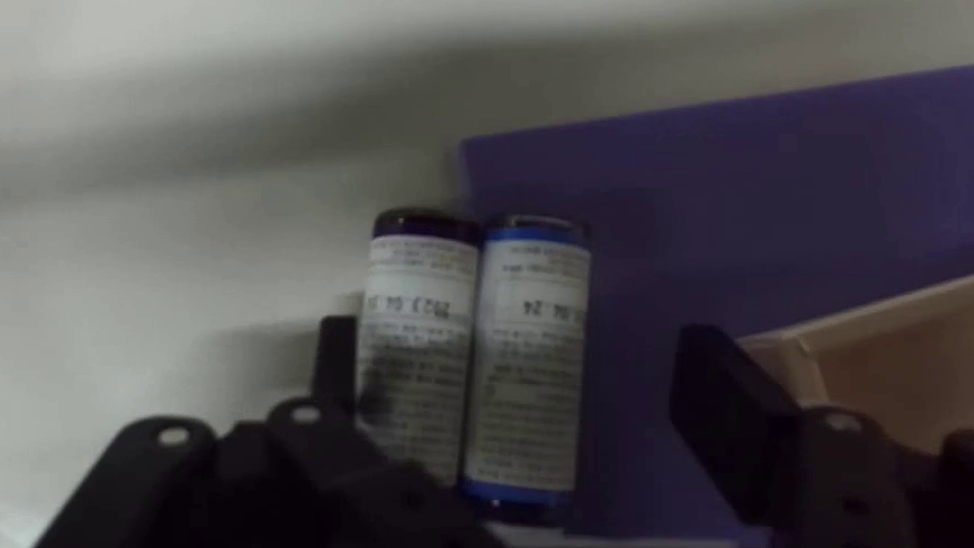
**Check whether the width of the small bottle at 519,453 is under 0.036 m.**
yep

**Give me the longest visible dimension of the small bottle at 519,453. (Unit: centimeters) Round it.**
6 cm

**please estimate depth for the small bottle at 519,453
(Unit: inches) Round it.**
6 in

